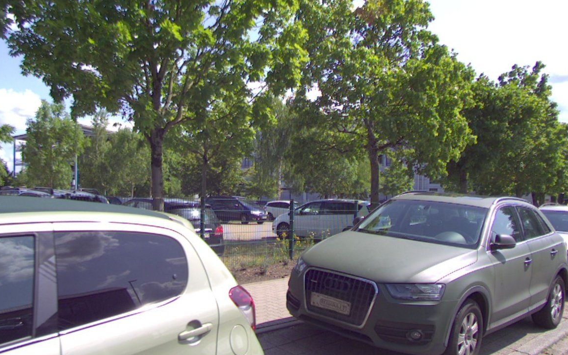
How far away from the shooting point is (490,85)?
22097mm

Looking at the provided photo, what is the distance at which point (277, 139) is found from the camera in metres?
39.1

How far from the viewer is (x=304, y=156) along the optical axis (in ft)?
52.2

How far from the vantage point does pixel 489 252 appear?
200 inches

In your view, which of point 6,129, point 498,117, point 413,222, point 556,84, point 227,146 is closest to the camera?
point 413,222

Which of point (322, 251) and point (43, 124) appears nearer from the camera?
point (322, 251)

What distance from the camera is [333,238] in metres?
5.49

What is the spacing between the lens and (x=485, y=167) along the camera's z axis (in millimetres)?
23372

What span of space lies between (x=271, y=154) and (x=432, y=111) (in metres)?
24.8

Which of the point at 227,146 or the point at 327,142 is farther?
the point at 327,142

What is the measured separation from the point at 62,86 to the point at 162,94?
1.71m

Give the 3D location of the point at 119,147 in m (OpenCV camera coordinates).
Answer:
(-15.54, -2.77, 44.90)

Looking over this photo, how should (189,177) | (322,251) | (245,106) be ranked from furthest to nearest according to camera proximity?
(189,177) > (245,106) > (322,251)

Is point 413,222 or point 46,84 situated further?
point 46,84

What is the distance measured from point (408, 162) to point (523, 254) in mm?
10390

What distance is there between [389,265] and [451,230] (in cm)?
231

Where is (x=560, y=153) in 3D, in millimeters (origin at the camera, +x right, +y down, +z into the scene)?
(14368, -1170, 28139)

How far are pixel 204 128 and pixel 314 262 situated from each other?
4.99 m

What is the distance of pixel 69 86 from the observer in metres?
7.74

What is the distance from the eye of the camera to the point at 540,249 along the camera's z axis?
592 centimetres

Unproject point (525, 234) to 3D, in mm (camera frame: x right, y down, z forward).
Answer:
(2621, 618, 5770)

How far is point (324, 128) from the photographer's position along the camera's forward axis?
1948 centimetres

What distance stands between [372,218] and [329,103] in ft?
40.4
